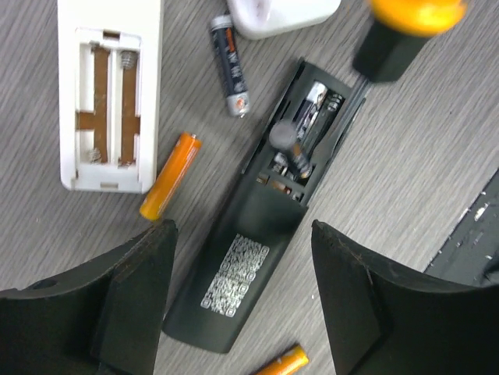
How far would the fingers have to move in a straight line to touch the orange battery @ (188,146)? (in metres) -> I estimate 0.046 m.
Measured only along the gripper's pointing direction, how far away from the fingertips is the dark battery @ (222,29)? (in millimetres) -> Looks like 58 mm.
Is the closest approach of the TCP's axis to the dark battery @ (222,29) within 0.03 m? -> no
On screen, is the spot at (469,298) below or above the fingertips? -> The spot at (469,298) appears below the fingertips in the image.
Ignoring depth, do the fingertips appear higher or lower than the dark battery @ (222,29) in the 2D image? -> The fingertips are lower in the 2D image.
